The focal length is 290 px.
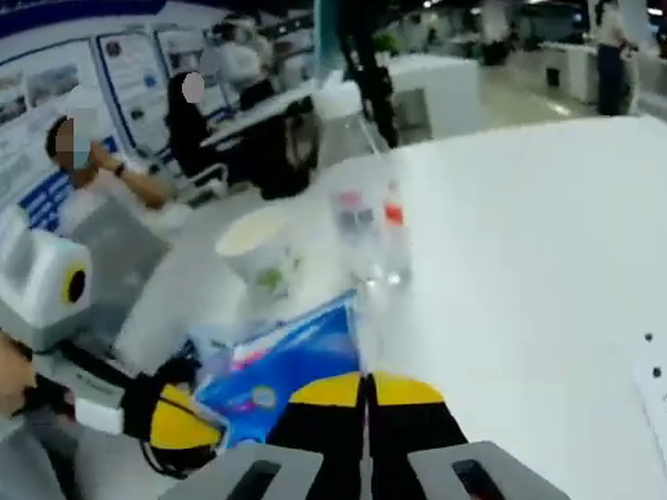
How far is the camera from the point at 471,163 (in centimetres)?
40.4

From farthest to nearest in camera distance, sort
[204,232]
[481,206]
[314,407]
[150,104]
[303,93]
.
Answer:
[150,104]
[204,232]
[303,93]
[481,206]
[314,407]

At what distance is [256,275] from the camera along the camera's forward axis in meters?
0.264

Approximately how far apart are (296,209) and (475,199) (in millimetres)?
265

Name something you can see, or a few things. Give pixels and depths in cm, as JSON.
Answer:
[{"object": "tissue pack", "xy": [280, 353], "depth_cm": 18.0}, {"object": "bottle", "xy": [364, 207], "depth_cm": 21.1}, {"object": "cup", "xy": [259, 249], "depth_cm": 24.9}, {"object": "table", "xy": [552, 277], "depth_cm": 20.8}]

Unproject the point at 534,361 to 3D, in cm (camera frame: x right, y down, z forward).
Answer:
(14.0, 8.2, 16.3)

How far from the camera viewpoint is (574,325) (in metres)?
0.166

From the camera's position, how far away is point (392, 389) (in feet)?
0.290

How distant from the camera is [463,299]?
231mm

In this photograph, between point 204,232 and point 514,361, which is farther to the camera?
point 204,232

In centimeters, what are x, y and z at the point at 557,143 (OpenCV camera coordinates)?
(38.5, -18.3, 37.5)

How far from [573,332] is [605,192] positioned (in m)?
0.233

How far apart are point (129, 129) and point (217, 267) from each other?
203.2 cm

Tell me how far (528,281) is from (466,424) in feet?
0.453

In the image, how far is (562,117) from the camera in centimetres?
223.4

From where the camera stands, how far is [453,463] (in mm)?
48

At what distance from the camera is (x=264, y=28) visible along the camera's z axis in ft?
11.530

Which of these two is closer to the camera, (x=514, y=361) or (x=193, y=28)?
(x=514, y=361)
